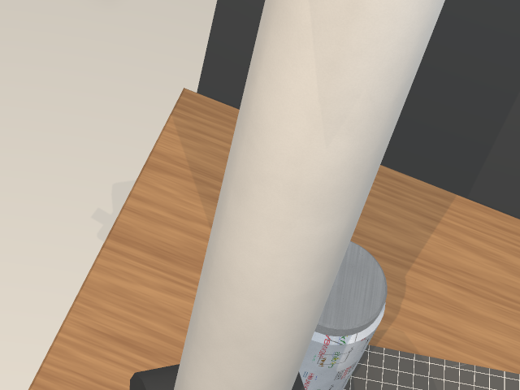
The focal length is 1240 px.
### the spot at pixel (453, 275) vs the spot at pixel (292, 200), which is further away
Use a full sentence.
As for the spot at pixel (453, 275) and the spot at pixel (292, 200), the farther away is the spot at pixel (453, 275).

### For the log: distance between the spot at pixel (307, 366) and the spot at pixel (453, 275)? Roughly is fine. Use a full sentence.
The vector from the spot at pixel (307, 366) to the spot at pixel (453, 275) has a length of 230 mm.

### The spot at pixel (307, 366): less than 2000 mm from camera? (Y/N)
Y.

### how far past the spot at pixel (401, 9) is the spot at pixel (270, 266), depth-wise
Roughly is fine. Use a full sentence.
The spot at pixel (270, 266) is farther from the camera than the spot at pixel (401, 9) by 133 mm.

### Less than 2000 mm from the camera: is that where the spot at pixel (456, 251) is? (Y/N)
Y.

